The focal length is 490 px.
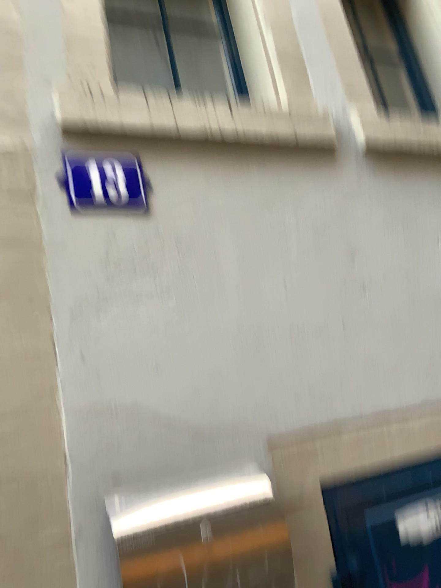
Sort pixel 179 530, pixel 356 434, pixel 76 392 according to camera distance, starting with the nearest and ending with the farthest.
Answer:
1. pixel 179 530
2. pixel 76 392
3. pixel 356 434

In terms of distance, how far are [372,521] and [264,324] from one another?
0.59 m

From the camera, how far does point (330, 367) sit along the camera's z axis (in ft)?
4.55

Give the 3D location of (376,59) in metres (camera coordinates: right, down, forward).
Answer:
(0.71, -1.06, 2.24)

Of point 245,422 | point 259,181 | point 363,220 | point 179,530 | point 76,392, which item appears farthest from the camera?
point 363,220

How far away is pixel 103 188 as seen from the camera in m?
1.28

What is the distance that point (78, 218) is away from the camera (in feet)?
4.06

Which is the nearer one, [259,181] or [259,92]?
[259,181]

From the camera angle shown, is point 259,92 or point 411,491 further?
point 259,92

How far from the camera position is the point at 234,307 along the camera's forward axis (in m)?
1.33

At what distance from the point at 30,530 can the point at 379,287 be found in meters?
1.15

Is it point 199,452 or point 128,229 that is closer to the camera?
point 199,452

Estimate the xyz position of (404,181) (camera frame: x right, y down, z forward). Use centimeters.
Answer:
(64, -39, 173)

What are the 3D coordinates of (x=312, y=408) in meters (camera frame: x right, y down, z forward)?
(0.25, 0.31, 1.33)

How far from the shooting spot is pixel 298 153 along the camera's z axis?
1578 millimetres

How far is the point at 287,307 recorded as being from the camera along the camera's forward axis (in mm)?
1393

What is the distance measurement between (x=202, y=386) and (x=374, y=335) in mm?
575

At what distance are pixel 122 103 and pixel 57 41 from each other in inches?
9.9

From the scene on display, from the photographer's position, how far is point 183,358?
1.23m

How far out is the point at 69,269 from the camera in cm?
119

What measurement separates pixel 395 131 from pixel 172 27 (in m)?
0.90

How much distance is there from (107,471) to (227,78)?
1461 mm

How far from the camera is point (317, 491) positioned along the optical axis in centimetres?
126
